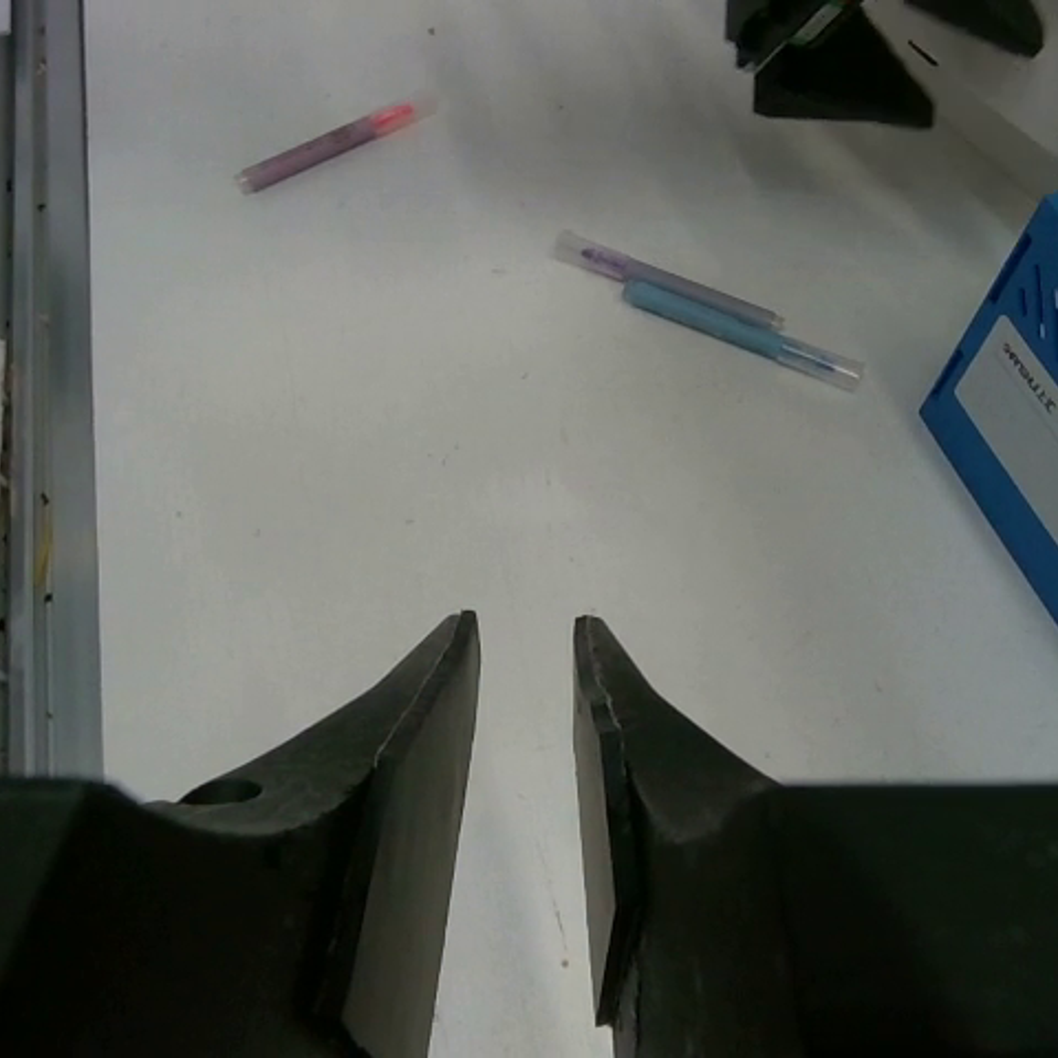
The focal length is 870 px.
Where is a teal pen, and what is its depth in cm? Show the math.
Location: (776, 347)
Opposite edges: (623, 290), (861, 379)
Size in pixels = sqrt((861 - 623)^2 + (379 - 290)^2) = 254 px
Physical size: about 11.9 cm
Distance from the camera = focal length * physical size / size in pixels = 870 * 11.9 / 254 = 40.8 cm
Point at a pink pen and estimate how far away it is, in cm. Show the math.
Location: (400, 115)
Opposite edges: (238, 185), (432, 101)
Size in pixels = sqrt((432 - 238)^2 + (185 - 101)^2) = 211 px
Physical size: about 12.1 cm
Distance from the camera = focal length * physical size / size in pixels = 870 * 12.1 / 211 = 49.9 cm
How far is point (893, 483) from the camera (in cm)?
37.6
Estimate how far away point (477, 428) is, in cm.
39.3
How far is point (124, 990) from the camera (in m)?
0.040
